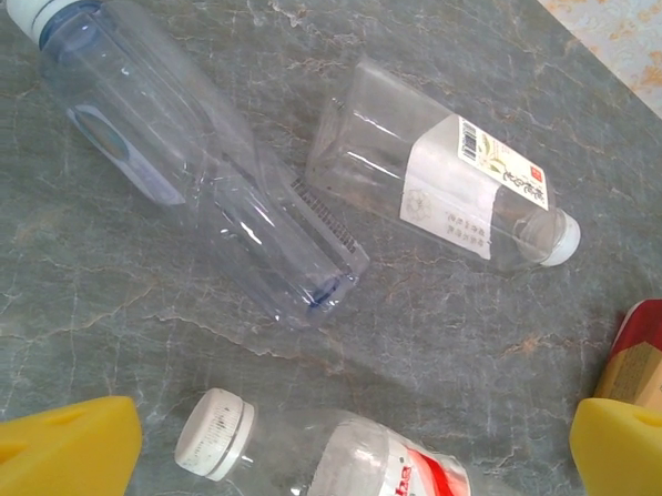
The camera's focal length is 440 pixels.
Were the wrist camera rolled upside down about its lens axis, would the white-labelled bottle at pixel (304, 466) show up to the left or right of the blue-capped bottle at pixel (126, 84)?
left
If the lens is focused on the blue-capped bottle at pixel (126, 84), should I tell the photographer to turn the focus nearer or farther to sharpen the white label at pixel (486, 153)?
farther
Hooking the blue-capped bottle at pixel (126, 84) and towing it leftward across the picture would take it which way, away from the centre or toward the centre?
away from the centre
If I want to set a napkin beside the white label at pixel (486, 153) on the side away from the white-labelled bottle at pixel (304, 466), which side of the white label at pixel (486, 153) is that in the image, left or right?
right
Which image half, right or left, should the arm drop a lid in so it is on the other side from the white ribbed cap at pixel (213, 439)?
right
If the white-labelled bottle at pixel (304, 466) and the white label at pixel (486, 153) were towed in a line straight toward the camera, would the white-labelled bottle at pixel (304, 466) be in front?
yes
